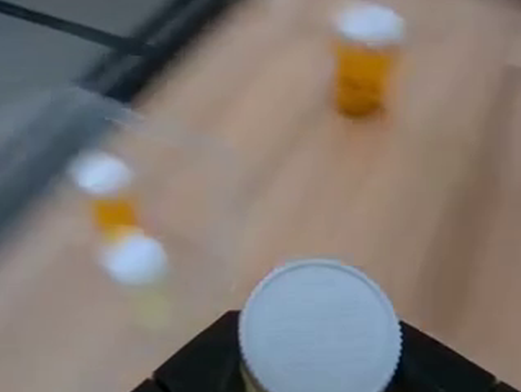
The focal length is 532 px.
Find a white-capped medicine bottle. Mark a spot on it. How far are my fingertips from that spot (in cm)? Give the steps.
Where the fingertips would meet: at (315, 344), depth ~ 11.0 cm
White-capped medicine bottle: at (320, 340), depth ~ 8.4 cm
Ahead = object depth - fingertip depth = 8.4 - 11.0 = -2.6 cm
Right of the fingertips ~ -0.2 cm
Down from the fingertips ~ -0.5 cm
Total distance = sqrt(ahead**2 + right**2 + down**2) = sqrt((-2.6)**2 + (-0.2)**2 + (-0.5)**2) = 2.7 cm
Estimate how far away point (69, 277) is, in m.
0.308
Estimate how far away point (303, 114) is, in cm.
39.2
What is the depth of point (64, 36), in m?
1.740
